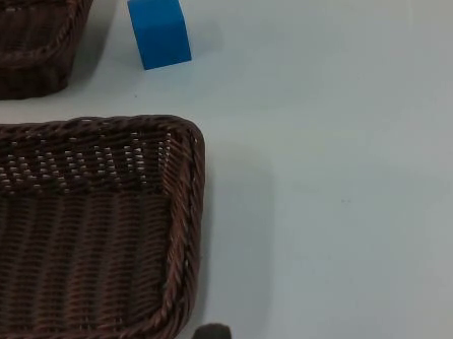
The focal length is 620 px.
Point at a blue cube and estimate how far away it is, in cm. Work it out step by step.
Pixel: (156, 15)
Edge pixels: (135, 35), (185, 24)
Apparent size = √((185 - 135)² + (35 - 24)²) = 51 px
Real size ≈ 4.8 cm
Depth = focal length × real size / apparent size = 620 × 4.8 / 51 = 58.4 cm
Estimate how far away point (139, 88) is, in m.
0.602
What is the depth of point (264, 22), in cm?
65.5
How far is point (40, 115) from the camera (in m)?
0.587
